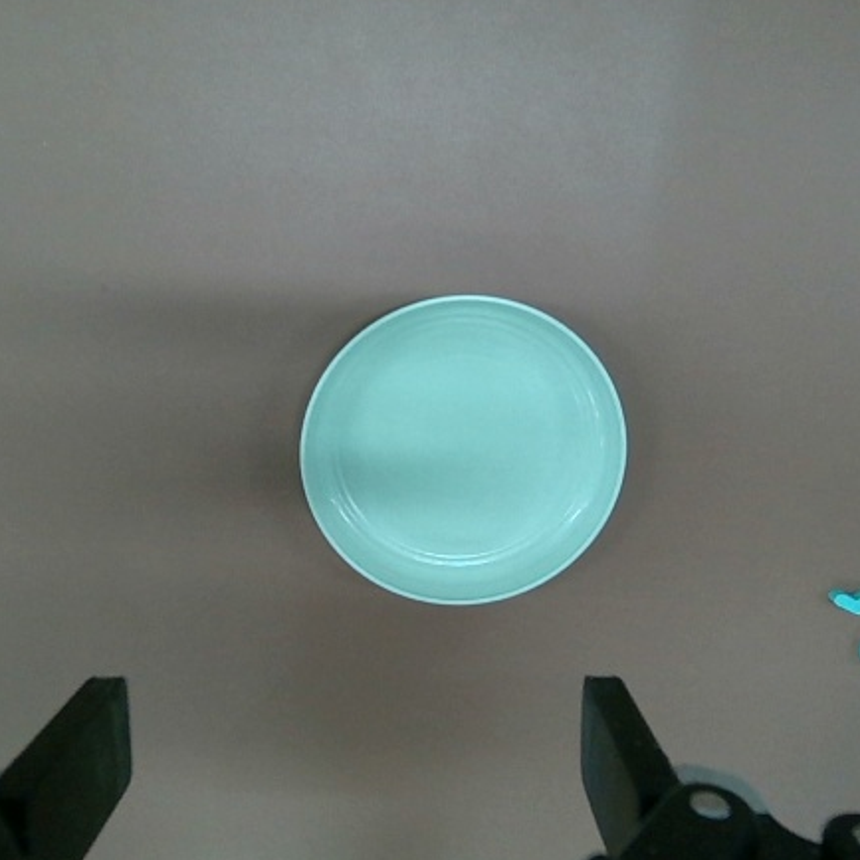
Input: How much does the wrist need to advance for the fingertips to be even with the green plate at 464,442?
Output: 31.9 centimeters
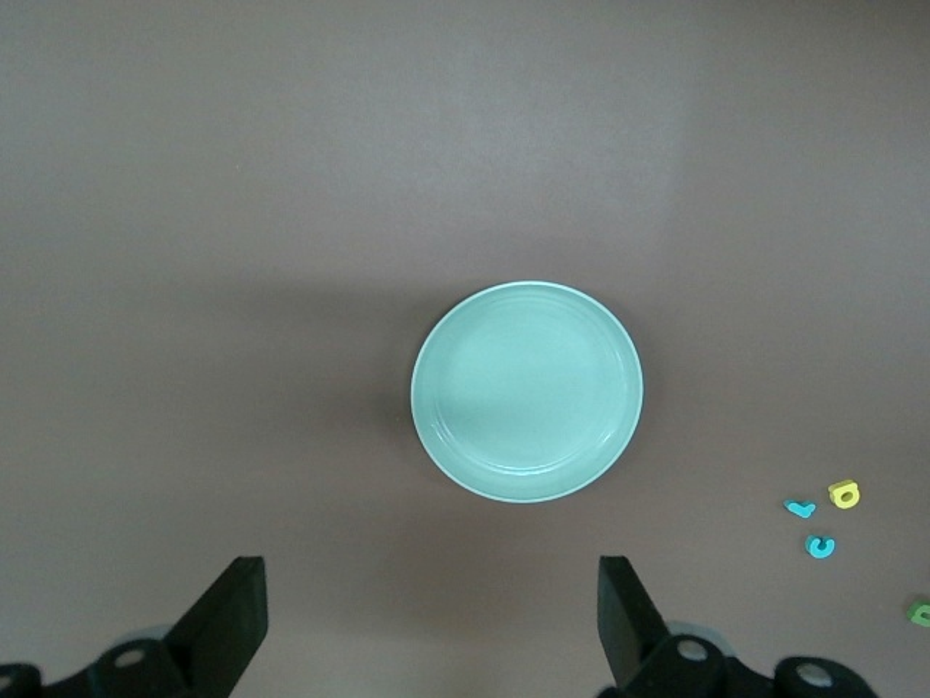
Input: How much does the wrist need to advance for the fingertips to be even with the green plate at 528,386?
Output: 33.3 centimeters
